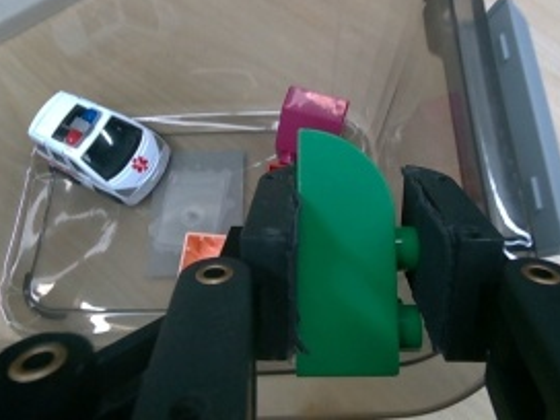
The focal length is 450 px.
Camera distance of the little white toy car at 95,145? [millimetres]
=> 217 millimetres, roughly.
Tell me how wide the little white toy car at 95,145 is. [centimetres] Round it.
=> About 4 centimetres across.
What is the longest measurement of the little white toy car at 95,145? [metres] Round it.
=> I'd guess 0.07 metres.
